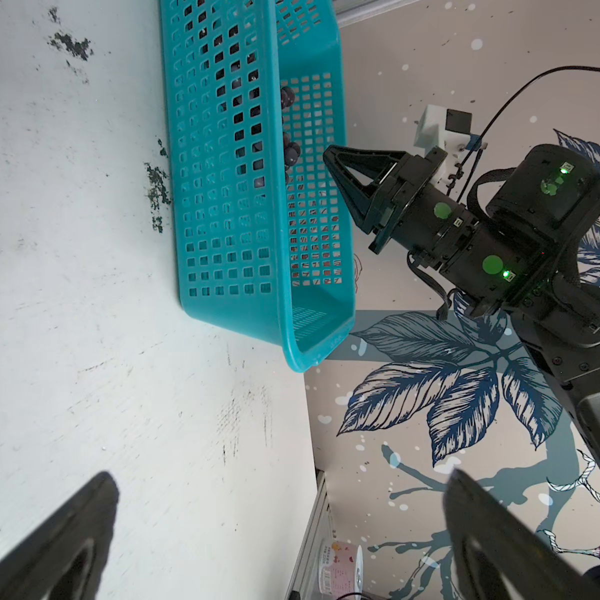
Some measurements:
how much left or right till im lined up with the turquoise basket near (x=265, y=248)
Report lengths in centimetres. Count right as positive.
-0.8

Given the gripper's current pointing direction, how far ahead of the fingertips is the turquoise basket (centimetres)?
14.2

